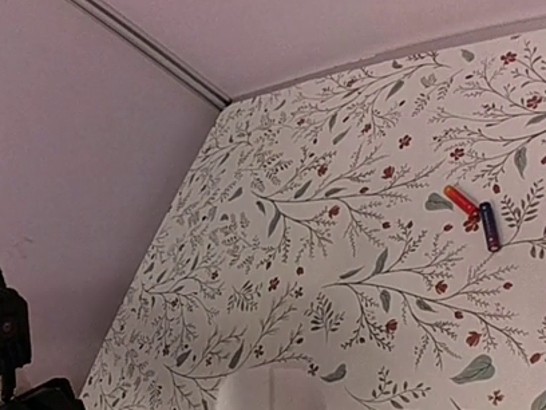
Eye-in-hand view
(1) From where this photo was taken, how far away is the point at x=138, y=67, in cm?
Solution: 86.6
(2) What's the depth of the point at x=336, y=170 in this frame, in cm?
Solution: 53.2
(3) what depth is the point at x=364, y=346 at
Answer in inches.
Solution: 14.7
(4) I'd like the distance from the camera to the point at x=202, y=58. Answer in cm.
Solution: 84.7
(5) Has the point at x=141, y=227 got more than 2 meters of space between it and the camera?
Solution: No
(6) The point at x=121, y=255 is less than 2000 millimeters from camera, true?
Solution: Yes
